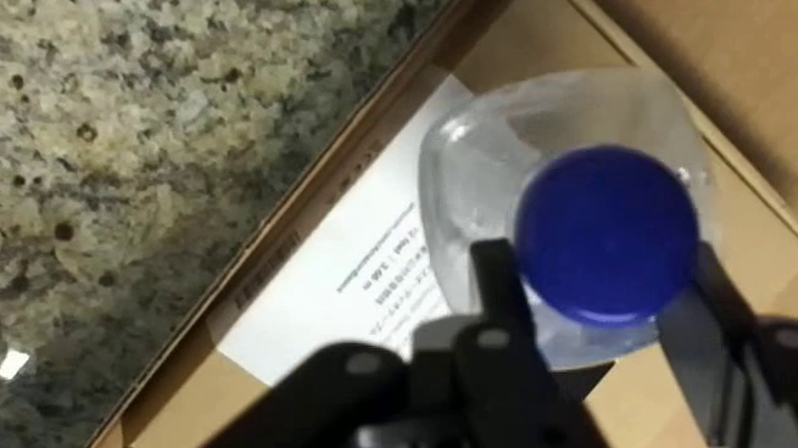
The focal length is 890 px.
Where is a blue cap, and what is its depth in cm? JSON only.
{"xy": [606, 234], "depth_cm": 15.3}
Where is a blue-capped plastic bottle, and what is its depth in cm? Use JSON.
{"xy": [562, 164], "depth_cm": 15.7}
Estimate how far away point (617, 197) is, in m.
0.15
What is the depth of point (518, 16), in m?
0.32
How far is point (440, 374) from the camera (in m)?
0.13
